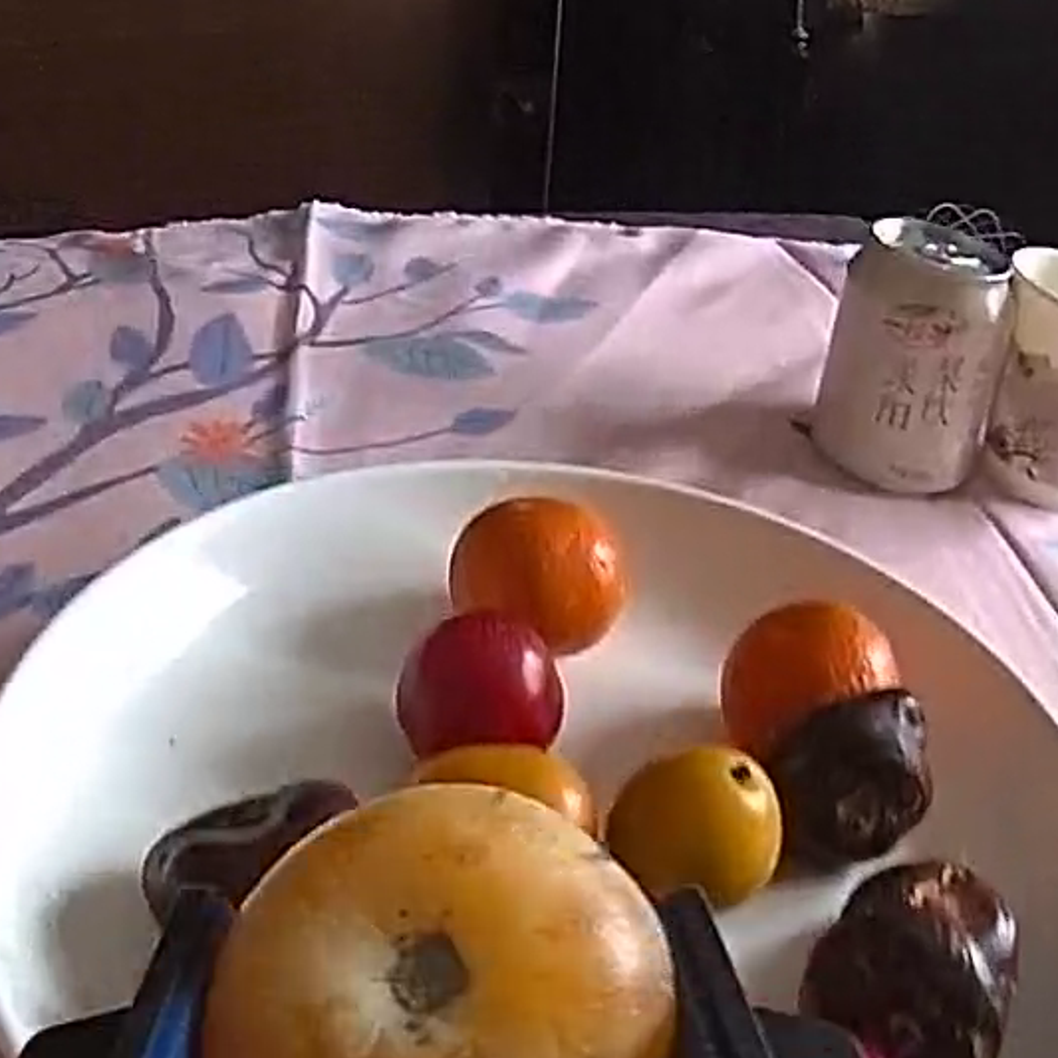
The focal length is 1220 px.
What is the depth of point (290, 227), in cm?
56.0
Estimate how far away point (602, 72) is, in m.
1.041
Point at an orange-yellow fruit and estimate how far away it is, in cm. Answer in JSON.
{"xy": [433, 1033], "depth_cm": 9.5}
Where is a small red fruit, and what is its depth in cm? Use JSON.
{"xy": [477, 673], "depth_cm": 27.2}
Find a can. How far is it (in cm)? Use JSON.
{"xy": [908, 352], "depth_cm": 39.6}
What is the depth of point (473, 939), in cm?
9.9
